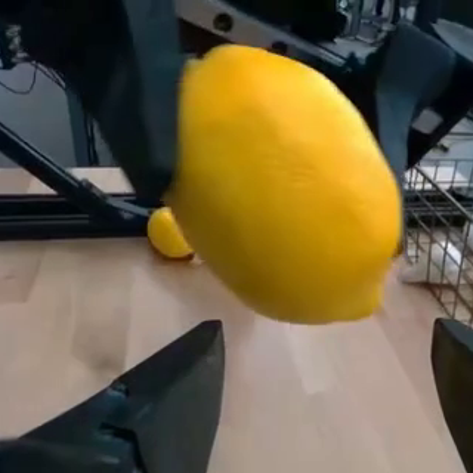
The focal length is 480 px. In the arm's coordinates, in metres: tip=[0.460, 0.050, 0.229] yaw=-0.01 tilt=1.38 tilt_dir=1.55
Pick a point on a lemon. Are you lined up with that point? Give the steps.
Lemon: pixel (286, 186)
Going straight down, the gripper lands at: (324, 347)
Error right in the image ≈ -0.012 m
Error up in the image ≈ -0.001 m
Image right, in the arm's axes = (cos(yaw), sin(yaw)) = (cos(-0.01), sin(-0.01)) = (1.000, -0.010)
Image up, in the arm's axes = (-sin(yaw), cos(yaw)) = (0.010, 1.000)
Move = error right * image right + error up * image up = -0.012 * (1.000, -0.010) + (-0.001) * (0.010, 1.000) = (-0.012, -0.001) m
Target = tip + move = (0.460, 0.050) + (-0.012, -0.001) = (0.448, 0.049) m
Distance to move = sqrt((-0.012)^2 + (-0.001)^2) = 0.012 m
Lined up (within 0.02 m)? 0.012 < 0.02, so yes
